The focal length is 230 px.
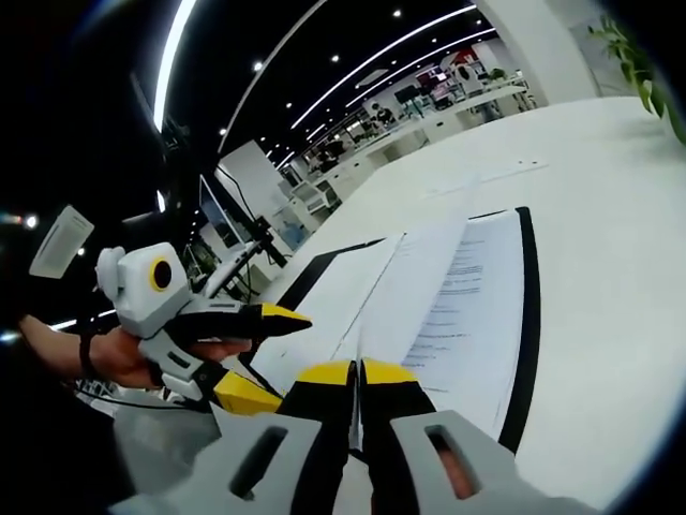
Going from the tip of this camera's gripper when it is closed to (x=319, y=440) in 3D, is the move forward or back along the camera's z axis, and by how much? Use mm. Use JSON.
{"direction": "back", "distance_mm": 76}

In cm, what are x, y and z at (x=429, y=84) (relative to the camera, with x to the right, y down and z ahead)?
(164.1, -376.4, 347.2)

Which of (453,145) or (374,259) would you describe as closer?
(374,259)

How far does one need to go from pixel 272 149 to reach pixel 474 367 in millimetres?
6133

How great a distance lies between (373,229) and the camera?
494mm

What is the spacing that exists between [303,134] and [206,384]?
20.344ft

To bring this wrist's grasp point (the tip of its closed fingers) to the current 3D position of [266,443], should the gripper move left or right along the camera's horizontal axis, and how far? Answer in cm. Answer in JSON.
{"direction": "left", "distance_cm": 2.8}

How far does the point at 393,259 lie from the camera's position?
0.331 meters

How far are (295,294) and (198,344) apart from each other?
0.297 m

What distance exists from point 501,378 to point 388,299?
16.5cm

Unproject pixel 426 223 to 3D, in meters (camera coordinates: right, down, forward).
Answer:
(0.127, -0.067, 0.368)

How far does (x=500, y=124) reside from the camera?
575 millimetres

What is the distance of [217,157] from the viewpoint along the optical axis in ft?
12.614

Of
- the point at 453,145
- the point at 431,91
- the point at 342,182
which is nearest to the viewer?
the point at 453,145

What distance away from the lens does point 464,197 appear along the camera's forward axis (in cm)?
35.6

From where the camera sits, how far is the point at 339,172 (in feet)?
9.327

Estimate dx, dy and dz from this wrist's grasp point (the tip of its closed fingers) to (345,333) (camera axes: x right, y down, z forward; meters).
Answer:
(-0.011, 0.023, 0.140)

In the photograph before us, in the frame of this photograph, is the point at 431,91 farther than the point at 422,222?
Yes

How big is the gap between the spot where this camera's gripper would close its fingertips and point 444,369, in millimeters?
76

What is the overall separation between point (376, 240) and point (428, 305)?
0.780 feet

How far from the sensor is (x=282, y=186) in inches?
148.13

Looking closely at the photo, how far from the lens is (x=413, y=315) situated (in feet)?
0.721

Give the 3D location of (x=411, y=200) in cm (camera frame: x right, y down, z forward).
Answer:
(13.7, -14.4, 49.6)

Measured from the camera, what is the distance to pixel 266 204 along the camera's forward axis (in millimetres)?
4224

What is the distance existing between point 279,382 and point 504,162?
1.847 ft

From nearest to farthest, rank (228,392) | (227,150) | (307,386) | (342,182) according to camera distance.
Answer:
(307,386)
(228,392)
(342,182)
(227,150)

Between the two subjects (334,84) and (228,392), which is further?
(334,84)
